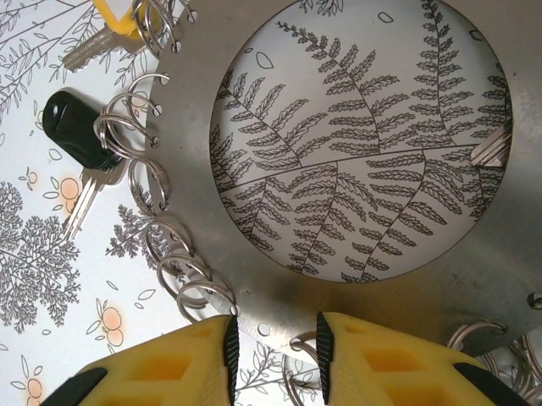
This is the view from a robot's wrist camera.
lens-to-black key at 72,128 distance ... 136 mm
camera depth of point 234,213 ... 117 mm
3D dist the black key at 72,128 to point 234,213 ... 80 mm
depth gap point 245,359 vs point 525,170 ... 29 mm
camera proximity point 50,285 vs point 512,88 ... point 512,88
